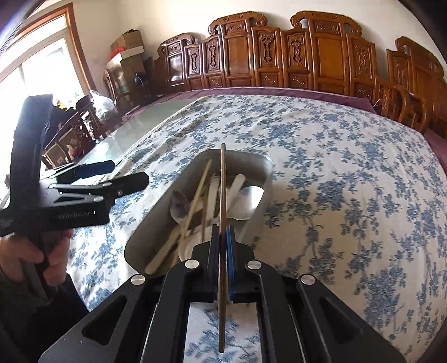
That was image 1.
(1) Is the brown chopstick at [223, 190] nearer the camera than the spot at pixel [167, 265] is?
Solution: Yes.
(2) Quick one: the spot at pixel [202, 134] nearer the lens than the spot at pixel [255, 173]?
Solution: No.
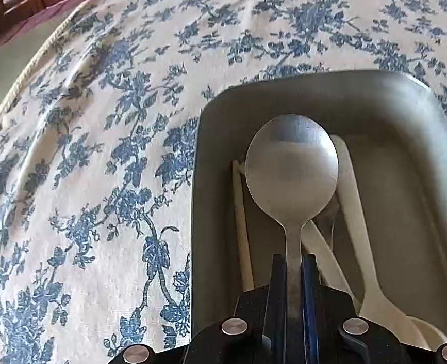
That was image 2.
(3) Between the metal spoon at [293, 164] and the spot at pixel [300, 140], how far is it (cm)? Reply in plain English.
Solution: Straight-line distance, the spot at pixel [300, 140] to the metal spoon at [293, 164]: 1.2 centimeters.
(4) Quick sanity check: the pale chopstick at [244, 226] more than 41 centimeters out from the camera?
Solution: No.
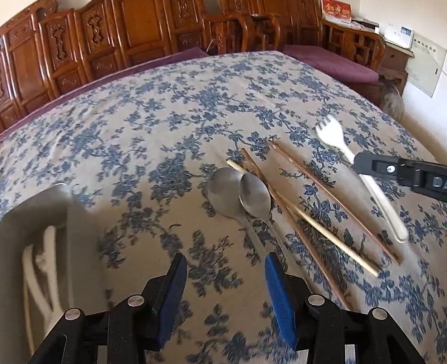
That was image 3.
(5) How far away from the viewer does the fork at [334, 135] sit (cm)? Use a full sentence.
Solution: The fork at [334, 135] appears at a camera distance of 18.7 centimeters.
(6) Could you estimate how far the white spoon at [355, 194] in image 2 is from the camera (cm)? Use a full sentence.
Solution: The distance from the camera to the white spoon at [355, 194] in image 2 is 14.9 centimeters.
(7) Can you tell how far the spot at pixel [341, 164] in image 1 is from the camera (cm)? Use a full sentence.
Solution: The photo places the spot at pixel [341, 164] in image 1 at a depth of 26.3 centimeters.
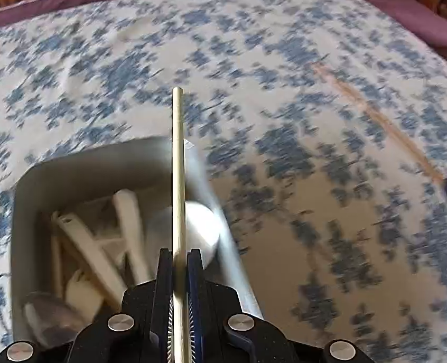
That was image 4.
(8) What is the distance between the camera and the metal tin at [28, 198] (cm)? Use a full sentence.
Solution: The range from the camera to the metal tin at [28, 198] is 18.5 centimeters.
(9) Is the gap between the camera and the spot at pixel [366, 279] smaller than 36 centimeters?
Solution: Yes.
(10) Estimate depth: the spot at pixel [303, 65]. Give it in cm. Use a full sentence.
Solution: The spot at pixel [303, 65] sits 39.0 centimeters from the camera.
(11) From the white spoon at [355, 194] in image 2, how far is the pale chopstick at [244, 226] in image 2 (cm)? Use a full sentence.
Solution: The estimated distance from the pale chopstick at [244, 226] in image 2 to the white spoon at [355, 194] in image 2 is 6.2 centimeters.
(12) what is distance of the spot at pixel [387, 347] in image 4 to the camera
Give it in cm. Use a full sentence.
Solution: The scene depth at the spot at pixel [387, 347] in image 4 is 18.2 centimeters.
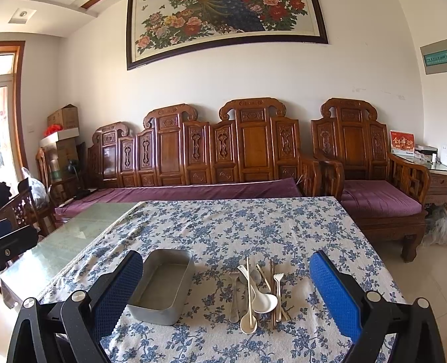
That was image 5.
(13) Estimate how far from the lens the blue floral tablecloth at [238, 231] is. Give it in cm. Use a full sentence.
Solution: The photo places the blue floral tablecloth at [238, 231] at a depth of 67.8 centimeters.
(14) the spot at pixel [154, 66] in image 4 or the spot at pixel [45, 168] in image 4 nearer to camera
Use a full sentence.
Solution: Comparing how far the spot at pixel [154, 66] in image 4 and the spot at pixel [45, 168] in image 4 are from the camera, the nearer is the spot at pixel [45, 168] in image 4.
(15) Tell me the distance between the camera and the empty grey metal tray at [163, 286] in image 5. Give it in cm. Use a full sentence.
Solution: The distance between the lens and the empty grey metal tray at [163, 286] in image 5 is 44.5 centimeters.
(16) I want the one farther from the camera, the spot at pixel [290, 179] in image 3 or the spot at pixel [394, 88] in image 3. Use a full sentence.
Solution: Looking at the spot at pixel [290, 179] in image 3 and the spot at pixel [394, 88] in image 3, the one further back is the spot at pixel [394, 88] in image 3.
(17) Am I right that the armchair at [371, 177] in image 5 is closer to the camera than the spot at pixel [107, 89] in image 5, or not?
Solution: Yes.
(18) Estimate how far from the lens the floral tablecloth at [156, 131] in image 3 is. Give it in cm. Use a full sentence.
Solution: Measured from the camera, the floral tablecloth at [156, 131] in image 3 is 30.5 centimeters away.
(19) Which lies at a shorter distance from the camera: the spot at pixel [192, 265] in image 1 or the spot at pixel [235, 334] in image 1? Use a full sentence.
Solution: Measured from the camera, the closer of the spot at pixel [192, 265] in image 1 and the spot at pixel [235, 334] in image 1 is the spot at pixel [192, 265] in image 1.
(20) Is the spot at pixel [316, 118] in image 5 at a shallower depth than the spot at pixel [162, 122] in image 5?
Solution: Yes.
